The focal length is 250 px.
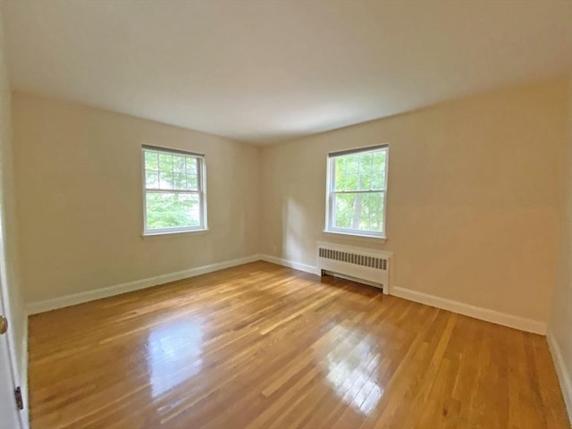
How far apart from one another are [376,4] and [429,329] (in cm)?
273

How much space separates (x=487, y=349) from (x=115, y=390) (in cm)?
294

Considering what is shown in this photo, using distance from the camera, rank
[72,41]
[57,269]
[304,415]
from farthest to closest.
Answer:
[57,269] > [72,41] > [304,415]

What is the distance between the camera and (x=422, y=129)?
306 centimetres

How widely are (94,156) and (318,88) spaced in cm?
285

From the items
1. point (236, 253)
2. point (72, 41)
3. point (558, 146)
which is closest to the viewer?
point (72, 41)

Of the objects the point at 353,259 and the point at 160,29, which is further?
the point at 353,259

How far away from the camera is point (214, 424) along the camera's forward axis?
1.43 metres

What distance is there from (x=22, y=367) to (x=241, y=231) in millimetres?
3463

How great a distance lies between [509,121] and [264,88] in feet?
8.21

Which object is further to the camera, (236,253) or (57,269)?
(236,253)

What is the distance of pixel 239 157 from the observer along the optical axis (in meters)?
4.79

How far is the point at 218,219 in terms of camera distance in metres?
4.54

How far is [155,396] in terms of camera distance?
1625 mm

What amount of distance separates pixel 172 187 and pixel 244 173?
4.69ft

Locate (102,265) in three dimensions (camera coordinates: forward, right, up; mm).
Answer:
(3229, -2380, -666)

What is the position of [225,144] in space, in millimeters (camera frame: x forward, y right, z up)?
(4551, -1102, 1281)

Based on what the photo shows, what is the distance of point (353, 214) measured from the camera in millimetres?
3852

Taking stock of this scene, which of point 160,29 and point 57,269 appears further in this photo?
point 57,269

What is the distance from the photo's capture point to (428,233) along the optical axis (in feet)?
10.0

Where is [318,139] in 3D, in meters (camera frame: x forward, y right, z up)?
(4.16, 0.55, 1.25)

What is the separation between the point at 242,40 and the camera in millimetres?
1783

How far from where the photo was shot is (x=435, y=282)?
3.01m
